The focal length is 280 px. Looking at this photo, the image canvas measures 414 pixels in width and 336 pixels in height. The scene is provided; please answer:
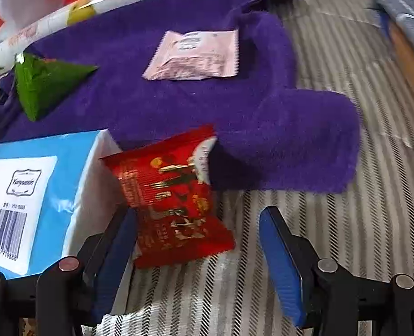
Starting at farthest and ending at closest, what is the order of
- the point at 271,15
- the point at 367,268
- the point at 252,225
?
the point at 271,15 → the point at 252,225 → the point at 367,268

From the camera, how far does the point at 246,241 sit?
14.3 centimetres

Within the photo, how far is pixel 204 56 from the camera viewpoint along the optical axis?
0.198 meters

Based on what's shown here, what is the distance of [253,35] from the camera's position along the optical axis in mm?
194

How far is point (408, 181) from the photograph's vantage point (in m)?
0.131

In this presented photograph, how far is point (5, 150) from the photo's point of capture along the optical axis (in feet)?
0.476

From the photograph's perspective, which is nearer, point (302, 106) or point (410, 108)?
point (302, 106)

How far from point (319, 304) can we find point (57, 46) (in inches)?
15.01

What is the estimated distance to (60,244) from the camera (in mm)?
101

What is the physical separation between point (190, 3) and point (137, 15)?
0.210ft

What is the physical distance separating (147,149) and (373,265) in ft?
0.418

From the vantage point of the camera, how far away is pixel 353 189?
5.51 inches

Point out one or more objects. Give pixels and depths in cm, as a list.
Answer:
- red snack pack [174, 194]: 12.6 cm

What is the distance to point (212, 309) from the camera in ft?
0.419

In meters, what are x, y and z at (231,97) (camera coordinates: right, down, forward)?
(0.017, -0.048, 0.185)

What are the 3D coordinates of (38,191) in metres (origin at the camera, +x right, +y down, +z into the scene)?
(-0.082, 0.013, 0.117)

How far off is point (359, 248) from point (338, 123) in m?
0.065

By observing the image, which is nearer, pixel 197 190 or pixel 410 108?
pixel 197 190
